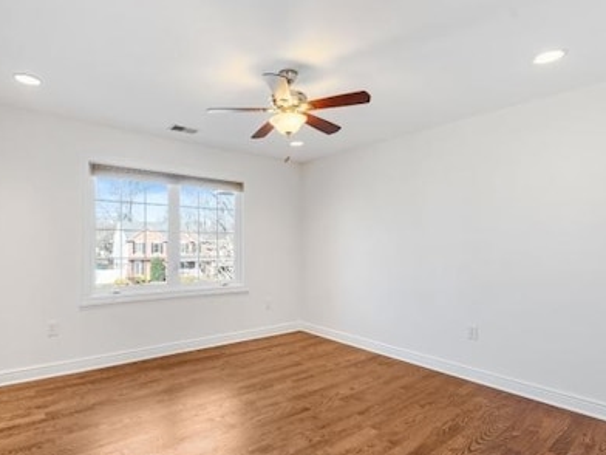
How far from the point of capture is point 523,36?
228cm

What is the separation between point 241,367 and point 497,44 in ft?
10.7

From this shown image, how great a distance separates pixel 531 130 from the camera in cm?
328

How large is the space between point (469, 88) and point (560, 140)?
0.82 meters

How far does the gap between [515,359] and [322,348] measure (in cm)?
192

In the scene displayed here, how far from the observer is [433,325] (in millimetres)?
3852

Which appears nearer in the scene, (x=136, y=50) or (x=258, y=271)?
(x=136, y=50)

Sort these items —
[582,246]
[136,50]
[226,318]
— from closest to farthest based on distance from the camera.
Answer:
1. [136,50]
2. [582,246]
3. [226,318]

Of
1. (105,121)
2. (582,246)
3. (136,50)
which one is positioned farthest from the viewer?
(105,121)

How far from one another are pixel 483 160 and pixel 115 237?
3582 millimetres

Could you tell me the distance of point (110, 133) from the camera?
3690 millimetres

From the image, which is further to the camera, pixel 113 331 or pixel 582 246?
pixel 113 331

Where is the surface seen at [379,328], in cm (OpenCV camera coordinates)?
(83, 114, 434)

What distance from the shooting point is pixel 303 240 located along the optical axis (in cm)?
533

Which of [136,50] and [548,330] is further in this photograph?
[548,330]

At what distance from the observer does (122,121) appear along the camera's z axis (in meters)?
3.54

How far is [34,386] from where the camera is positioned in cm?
300

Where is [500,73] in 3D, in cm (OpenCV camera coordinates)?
(131, -103, 275)

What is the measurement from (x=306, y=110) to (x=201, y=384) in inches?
93.7

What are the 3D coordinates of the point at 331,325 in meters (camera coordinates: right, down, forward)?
(0.34, 1.26, 4.90)

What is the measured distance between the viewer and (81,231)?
350cm

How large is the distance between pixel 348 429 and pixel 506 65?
2.58 m

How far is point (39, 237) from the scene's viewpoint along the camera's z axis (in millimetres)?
3252
